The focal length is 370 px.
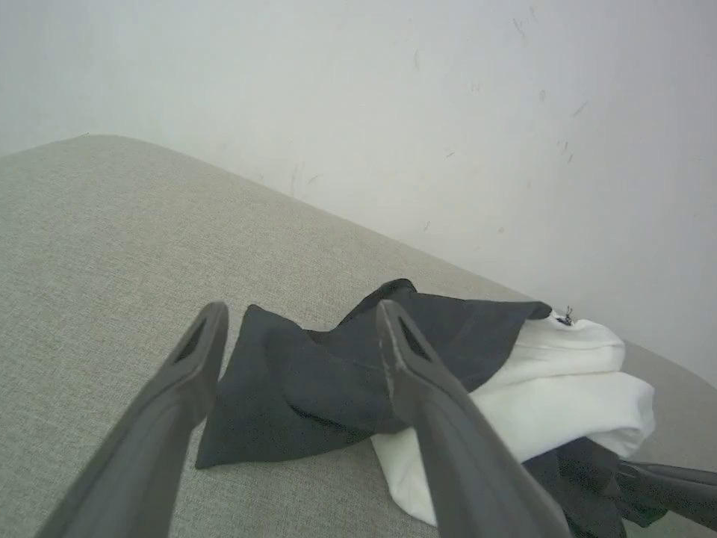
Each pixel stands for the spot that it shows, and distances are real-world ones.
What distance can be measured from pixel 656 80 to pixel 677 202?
0.212 meters

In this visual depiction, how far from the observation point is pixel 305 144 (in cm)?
62.6

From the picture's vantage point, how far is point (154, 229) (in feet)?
1.019

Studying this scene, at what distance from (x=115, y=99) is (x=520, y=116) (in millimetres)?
686

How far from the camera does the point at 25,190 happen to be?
0.967ft

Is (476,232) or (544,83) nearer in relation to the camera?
(544,83)

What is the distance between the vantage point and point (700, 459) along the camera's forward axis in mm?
370

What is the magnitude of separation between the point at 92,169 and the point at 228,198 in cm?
14.9

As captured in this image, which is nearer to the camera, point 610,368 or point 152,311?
point 610,368

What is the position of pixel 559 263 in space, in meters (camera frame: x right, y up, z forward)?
(0.368, 0.010, 0.721)

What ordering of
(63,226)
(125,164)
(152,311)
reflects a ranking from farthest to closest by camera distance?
(125,164) > (63,226) > (152,311)

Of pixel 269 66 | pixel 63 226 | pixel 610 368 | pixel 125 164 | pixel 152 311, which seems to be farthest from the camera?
pixel 269 66

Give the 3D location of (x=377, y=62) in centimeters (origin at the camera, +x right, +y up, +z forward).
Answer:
(2.8, 31.6, 55.9)

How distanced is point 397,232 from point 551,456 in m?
0.528

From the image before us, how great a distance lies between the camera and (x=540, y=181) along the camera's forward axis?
643mm

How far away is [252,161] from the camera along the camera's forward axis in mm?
644

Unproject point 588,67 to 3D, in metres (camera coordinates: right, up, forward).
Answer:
(0.334, 0.293, 0.555)

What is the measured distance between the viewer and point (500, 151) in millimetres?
621

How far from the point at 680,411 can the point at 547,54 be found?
488mm

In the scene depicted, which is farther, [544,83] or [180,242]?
[544,83]

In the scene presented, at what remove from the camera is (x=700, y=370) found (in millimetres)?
835

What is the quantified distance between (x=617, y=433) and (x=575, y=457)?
2.5 centimetres

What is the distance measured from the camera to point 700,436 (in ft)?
1.340
